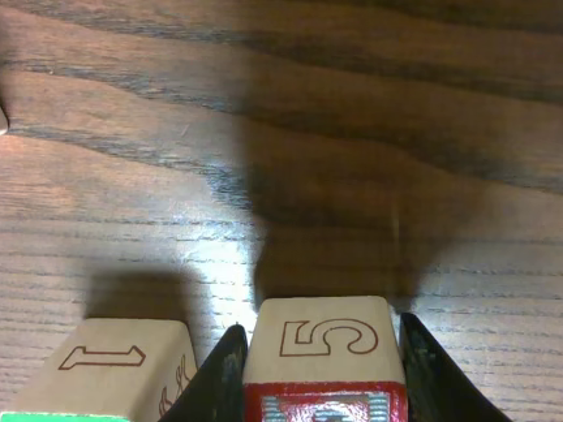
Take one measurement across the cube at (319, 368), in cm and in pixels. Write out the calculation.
Physical size ≈ 3.0 cm
Edge pixels: (245, 368), (402, 368)
Size in pixels = 402 - 245 = 157 px
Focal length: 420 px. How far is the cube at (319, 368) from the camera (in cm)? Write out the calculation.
Depth = focal length · physical size / size in pixels = 420 · 3.0 / 157 = 8.0 cm
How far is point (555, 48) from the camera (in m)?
0.078
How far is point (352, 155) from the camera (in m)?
0.089
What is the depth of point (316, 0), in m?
0.079
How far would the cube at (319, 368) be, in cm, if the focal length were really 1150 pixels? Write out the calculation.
Depth = focal length · physical size / size in pixels = 1150 · 3.0 / 157 = 22.0 cm
